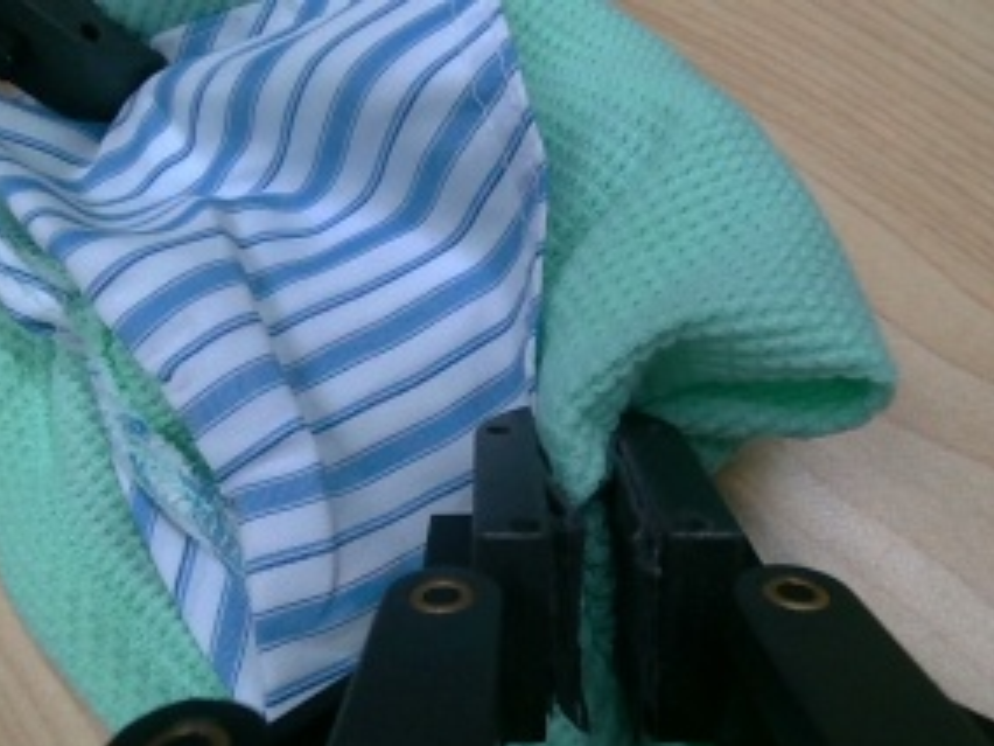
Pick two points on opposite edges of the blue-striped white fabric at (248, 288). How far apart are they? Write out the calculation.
Actual size ≈ 6.7 cm
Edge pixels: (95, 390), (527, 104)
Size in pixels = √((527 - 95)² + (390 - 104)²) = 518 px
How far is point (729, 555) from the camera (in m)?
0.07
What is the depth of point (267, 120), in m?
0.11
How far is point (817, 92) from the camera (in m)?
0.14
